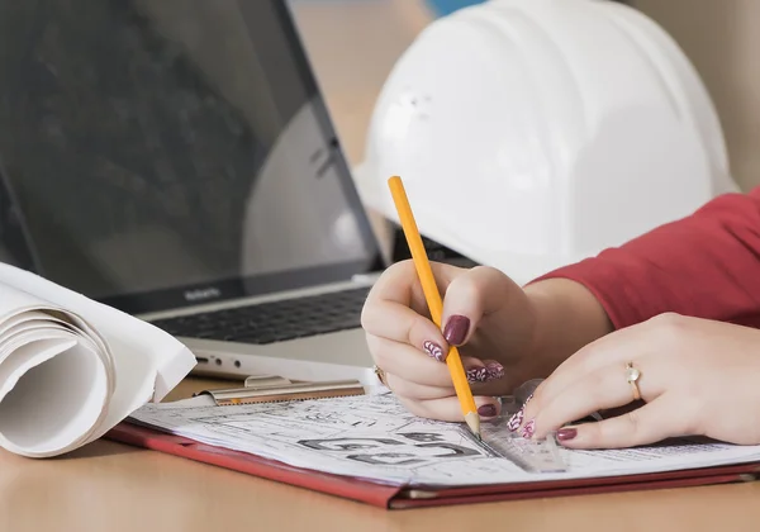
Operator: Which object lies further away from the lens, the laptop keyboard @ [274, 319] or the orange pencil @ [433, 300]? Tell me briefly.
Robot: Looks like the laptop keyboard.
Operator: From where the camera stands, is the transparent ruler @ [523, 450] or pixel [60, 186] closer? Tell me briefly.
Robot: Closer: the transparent ruler @ [523, 450]
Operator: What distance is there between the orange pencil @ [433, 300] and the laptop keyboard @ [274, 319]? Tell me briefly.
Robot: That's roughly 0.36 m.
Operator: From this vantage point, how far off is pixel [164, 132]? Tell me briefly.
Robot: Approximately 1.44 m.
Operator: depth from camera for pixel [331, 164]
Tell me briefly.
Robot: Pixel [331, 164] sits about 1.56 m away.
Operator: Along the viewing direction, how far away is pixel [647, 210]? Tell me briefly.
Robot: That's 1.44 m.
